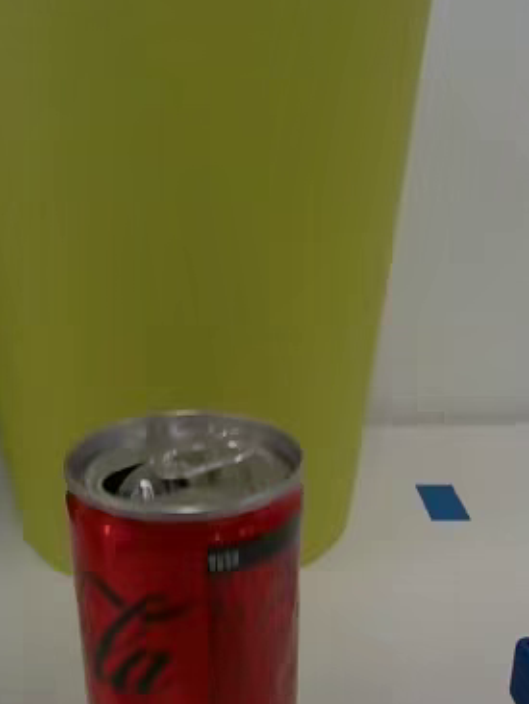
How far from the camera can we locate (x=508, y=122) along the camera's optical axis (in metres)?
0.42

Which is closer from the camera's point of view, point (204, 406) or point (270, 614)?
point (270, 614)

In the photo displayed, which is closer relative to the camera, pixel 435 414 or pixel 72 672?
pixel 72 672

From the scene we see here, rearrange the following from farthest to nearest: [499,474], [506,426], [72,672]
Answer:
[506,426]
[499,474]
[72,672]

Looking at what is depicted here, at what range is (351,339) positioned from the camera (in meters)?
0.29

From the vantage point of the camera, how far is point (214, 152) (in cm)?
23.5

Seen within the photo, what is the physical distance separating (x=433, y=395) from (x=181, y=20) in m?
0.31

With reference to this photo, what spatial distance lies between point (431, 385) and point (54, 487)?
260mm

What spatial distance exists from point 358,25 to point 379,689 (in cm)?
20.9

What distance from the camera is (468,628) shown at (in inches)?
10.72

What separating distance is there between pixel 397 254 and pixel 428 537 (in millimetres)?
174

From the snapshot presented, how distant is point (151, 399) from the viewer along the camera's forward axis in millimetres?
261

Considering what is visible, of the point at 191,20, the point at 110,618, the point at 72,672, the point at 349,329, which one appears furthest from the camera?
the point at 349,329

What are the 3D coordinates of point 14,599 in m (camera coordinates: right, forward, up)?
(-0.099, 0.284, -0.097)

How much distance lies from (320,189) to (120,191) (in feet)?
0.21

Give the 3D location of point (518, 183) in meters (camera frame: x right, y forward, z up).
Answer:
(0.139, 0.434, 0.091)

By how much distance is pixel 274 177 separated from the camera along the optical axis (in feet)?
0.80

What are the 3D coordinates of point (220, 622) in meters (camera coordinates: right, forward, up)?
(-0.009, 0.146, -0.054)

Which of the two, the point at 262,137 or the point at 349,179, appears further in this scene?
the point at 349,179

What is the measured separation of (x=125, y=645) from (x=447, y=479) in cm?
27.4

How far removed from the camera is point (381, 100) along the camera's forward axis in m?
0.26

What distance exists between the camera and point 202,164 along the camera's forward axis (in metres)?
0.23

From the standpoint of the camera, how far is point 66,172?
0.23 meters
